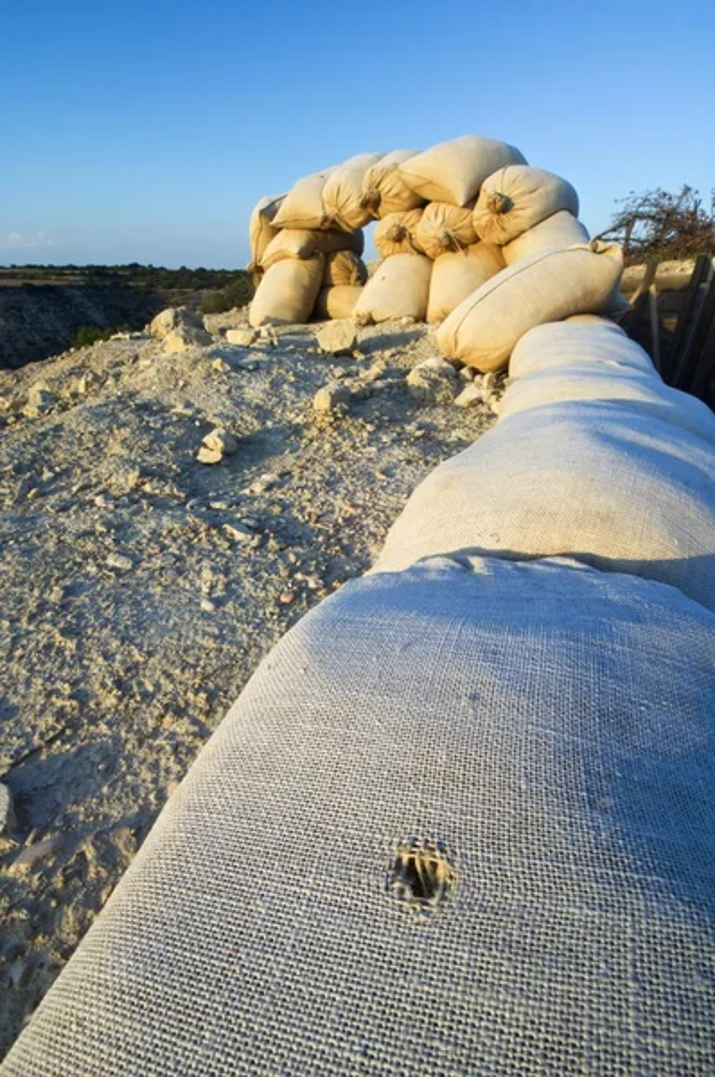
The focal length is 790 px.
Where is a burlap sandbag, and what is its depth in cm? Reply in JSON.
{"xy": [530, 302], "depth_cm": 223.0}
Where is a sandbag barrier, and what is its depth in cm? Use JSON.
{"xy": [441, 246], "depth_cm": 302.4}
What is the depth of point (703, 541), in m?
1.10
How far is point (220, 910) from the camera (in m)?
0.73
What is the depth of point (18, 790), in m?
1.08
